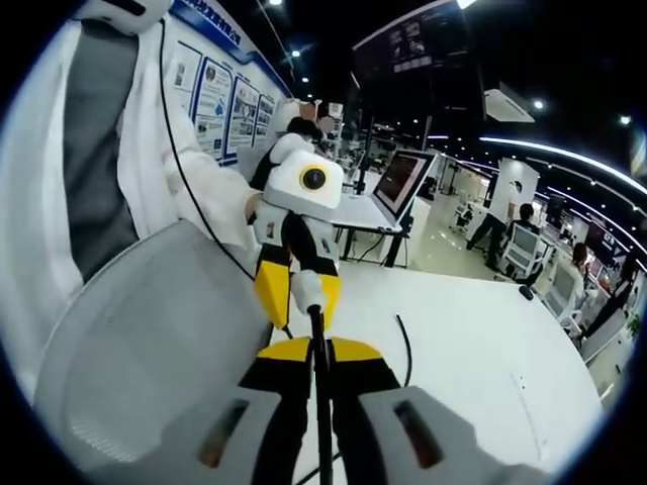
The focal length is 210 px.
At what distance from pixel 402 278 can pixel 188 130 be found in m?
0.671

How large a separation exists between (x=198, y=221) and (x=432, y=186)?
5.579 metres

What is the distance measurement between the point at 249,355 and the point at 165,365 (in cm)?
17.2

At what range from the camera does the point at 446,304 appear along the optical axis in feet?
1.744

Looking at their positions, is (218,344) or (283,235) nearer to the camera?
(283,235)

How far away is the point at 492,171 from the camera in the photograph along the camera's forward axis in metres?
3.974

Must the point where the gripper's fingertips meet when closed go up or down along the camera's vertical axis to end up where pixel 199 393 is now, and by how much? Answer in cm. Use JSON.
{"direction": "down", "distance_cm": 13.0}

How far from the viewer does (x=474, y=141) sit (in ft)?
13.440

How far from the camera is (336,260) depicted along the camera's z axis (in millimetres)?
190

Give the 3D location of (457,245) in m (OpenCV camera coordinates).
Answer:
(2.348, 0.060, 3.209)

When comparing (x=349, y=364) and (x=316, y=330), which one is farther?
(x=316, y=330)

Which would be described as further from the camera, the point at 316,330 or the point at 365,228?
the point at 365,228

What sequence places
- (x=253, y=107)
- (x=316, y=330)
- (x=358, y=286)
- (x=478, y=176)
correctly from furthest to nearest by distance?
(x=478, y=176) > (x=253, y=107) > (x=358, y=286) > (x=316, y=330)

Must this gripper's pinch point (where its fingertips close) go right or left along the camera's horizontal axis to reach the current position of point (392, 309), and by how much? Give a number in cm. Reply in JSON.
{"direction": "right", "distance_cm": 16.8}

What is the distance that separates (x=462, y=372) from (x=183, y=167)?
0.640 meters

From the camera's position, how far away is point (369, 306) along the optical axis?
1.620 ft

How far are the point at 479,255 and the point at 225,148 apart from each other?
13.913 ft

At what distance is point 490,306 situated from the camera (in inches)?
21.21

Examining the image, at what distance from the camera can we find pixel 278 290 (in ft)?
0.452

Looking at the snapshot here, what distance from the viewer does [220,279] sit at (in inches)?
11.23

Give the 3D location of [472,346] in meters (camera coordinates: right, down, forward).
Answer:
(0.371, 0.261, 0.385)

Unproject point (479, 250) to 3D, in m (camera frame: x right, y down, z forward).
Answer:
(2.851, 0.155, 3.127)

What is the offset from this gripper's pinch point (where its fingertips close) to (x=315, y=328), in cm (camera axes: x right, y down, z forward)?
(-0.9, -0.9, -0.4)

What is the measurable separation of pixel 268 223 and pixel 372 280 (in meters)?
0.472

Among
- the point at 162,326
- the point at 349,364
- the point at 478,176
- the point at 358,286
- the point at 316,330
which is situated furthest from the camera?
the point at 478,176

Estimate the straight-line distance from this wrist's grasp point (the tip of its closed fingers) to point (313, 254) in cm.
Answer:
8.2

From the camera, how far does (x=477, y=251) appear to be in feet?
10.362
